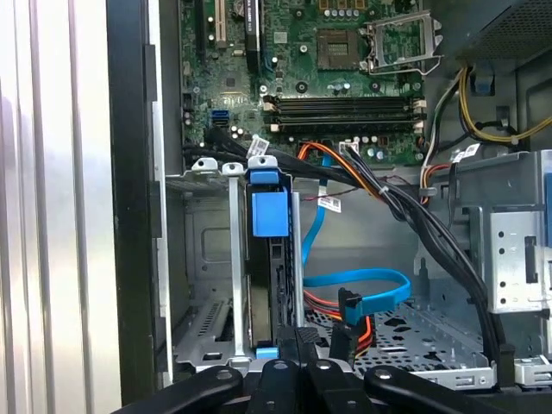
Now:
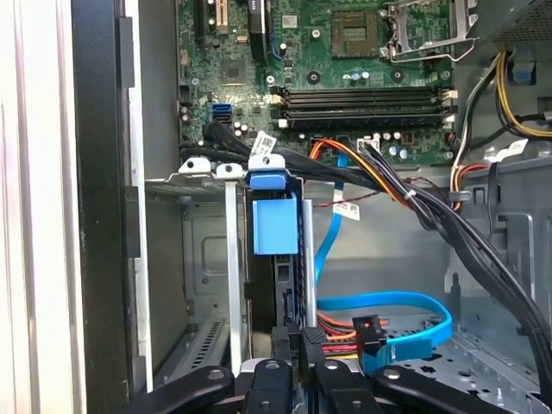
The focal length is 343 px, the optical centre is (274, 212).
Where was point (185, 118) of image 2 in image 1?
[187, 122]
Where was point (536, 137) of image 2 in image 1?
[492, 141]
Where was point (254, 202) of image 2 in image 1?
[253, 194]
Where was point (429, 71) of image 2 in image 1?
[403, 82]
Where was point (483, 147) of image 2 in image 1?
[449, 150]
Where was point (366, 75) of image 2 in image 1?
[347, 86]
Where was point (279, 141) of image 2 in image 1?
[271, 143]
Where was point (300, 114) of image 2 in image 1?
[290, 119]
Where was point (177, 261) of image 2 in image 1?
[180, 249]
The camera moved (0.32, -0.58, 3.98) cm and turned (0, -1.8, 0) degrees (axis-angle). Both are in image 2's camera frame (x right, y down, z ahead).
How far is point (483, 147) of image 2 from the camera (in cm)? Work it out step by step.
Same point in image 1: (449, 150)
Lens distortion: small
Corrected for the turn = (449, 150) rotated by (0, 1.8, 0) degrees = (463, 149)
Disparity in x = 463 − 483 = -20 px
Pixels from centre = 463 − 274 = 189 px
Depth = (focal length × move right − pixels from centre × move ahead) ÷ disparity = (343 × 0.32 − 189 × 3.98) ÷ (-20) = (109.76 − 752.22) ÷ (-20) = -642.46 ÷ (-20) = 32.1 cm
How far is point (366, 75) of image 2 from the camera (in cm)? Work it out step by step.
Same point in image 1: (347, 86)
Lens distortion: small
Corrected for the turn = (347, 86) rotated by (0, 1.8, 0) degrees = (358, 85)
Disparity in y = 85 − 75 = 10 px
Pixels from centre = 85 − 212 = -127 px
Depth = (focal length × move down − pixels from centre × move ahead) ÷ disparity = (343 × (-0.58) − (-127) × 3.98) ÷ 10 = (-198.94 − (-505.46)) ÷ 10 = 306.52 ÷ 10 = 30.7 cm
